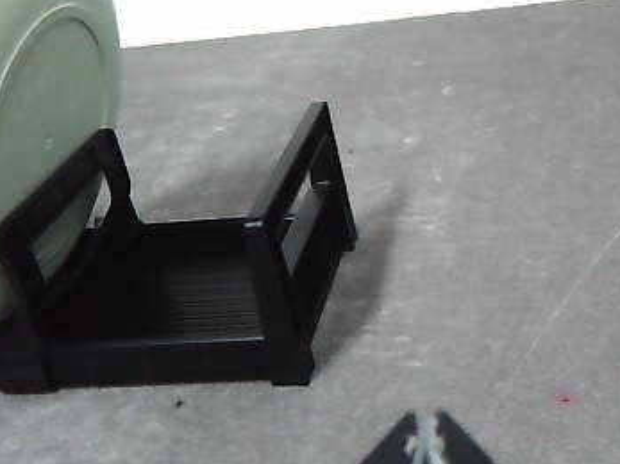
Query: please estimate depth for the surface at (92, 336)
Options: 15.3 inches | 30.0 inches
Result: 15.3 inches
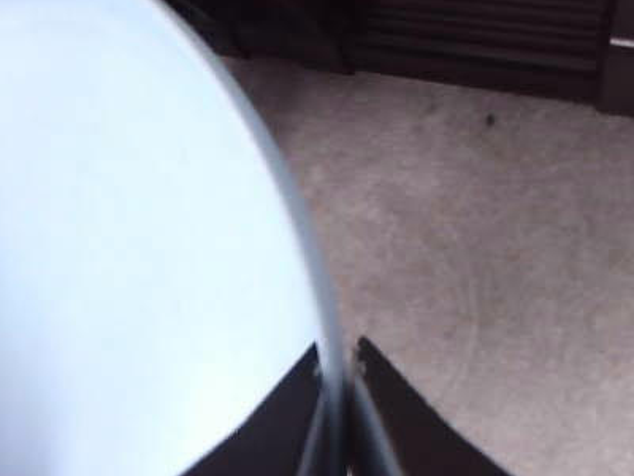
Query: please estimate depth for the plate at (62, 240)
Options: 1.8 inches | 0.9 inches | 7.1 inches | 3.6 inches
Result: 7.1 inches
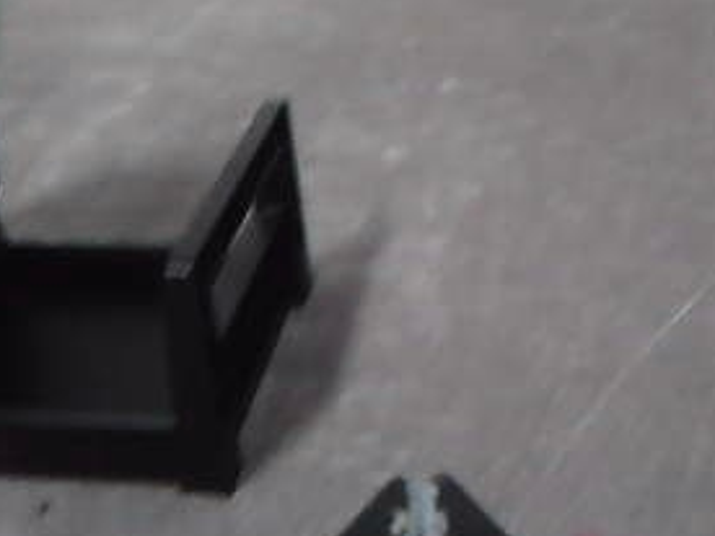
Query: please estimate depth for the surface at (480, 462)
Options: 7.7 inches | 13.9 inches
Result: 13.9 inches
